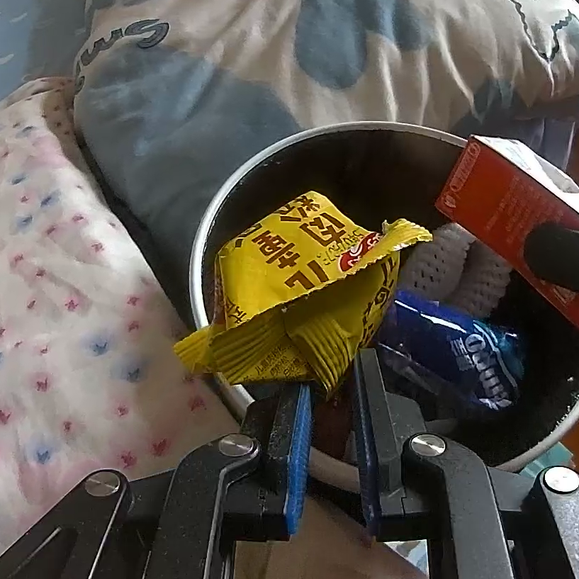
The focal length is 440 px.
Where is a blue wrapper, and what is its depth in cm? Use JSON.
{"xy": [461, 351], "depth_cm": 19.7}
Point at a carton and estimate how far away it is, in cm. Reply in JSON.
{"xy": [502, 199], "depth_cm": 14.6}
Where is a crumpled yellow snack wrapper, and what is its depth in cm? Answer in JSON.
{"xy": [306, 294], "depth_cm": 10.1}
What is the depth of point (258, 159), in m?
0.222
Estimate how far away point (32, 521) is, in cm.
12.1
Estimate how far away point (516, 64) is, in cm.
34.5
